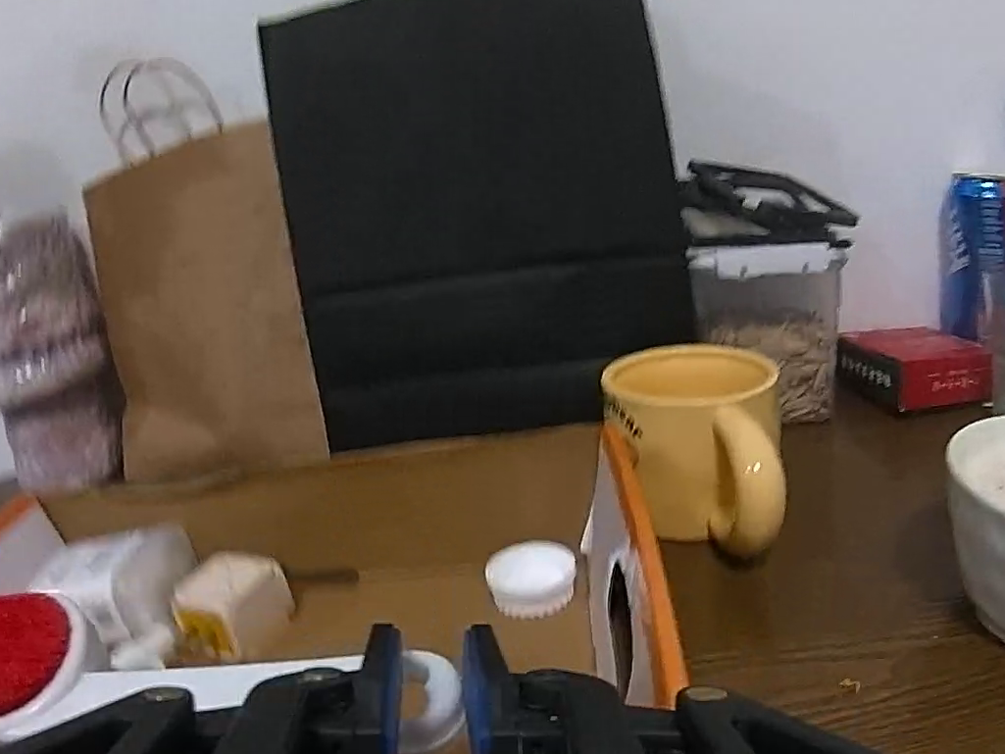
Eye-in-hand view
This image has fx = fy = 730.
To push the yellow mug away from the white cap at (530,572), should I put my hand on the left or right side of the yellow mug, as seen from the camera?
Left

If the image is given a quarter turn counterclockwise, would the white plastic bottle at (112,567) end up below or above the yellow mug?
Below

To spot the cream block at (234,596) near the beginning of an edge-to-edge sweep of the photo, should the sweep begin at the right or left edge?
Left

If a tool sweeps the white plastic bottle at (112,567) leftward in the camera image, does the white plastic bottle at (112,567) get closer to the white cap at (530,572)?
No

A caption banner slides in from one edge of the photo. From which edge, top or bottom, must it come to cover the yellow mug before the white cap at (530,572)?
Top

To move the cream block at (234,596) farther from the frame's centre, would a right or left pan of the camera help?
Right

